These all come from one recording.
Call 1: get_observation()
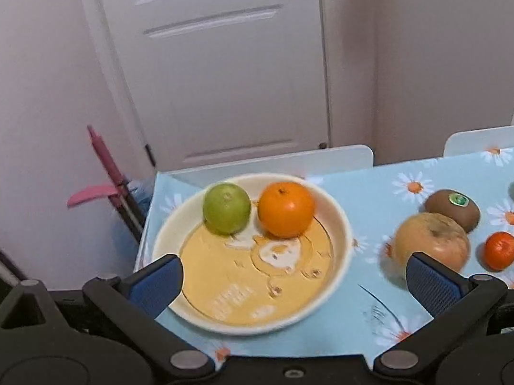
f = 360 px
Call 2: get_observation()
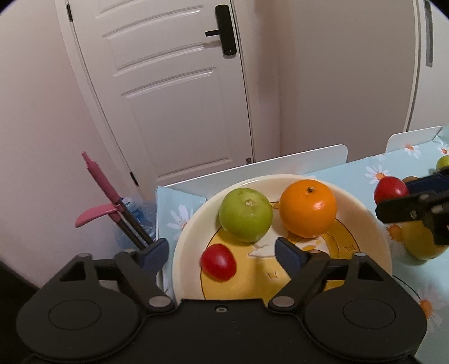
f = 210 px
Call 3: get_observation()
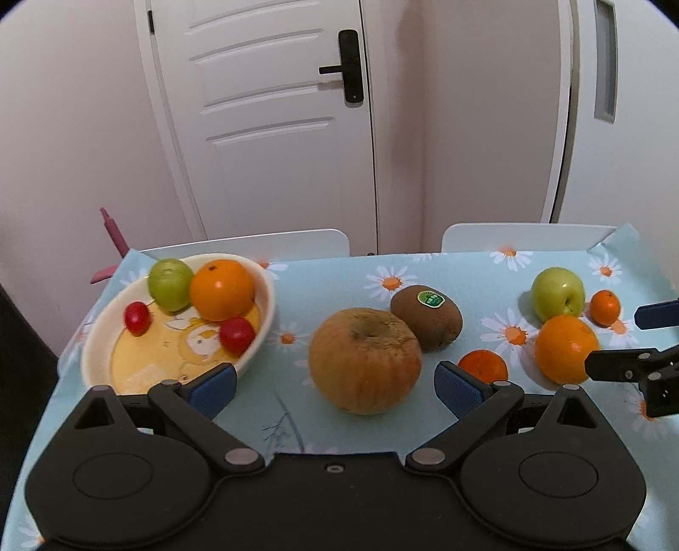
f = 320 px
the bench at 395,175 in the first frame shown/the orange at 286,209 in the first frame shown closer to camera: orange
